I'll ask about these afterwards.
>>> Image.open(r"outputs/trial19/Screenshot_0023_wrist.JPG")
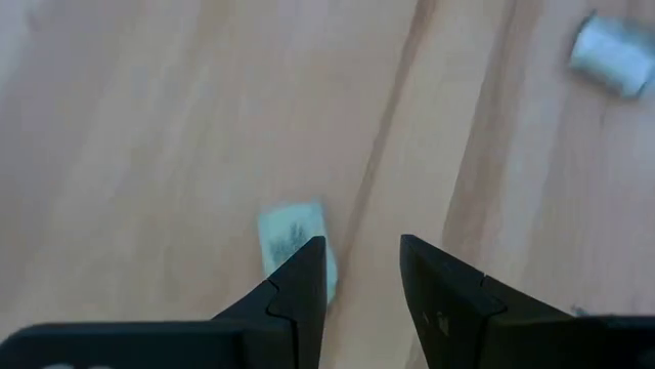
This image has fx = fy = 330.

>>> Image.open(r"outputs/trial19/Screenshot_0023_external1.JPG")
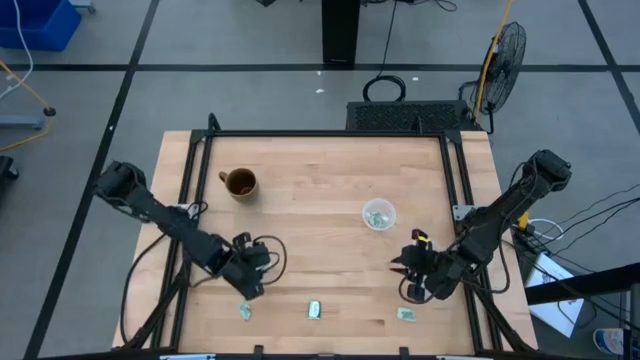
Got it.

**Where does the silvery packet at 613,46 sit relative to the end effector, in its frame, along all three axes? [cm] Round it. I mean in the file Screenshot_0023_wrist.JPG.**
right 14 centimeters / up 7 centimeters / forward 9 centimeters

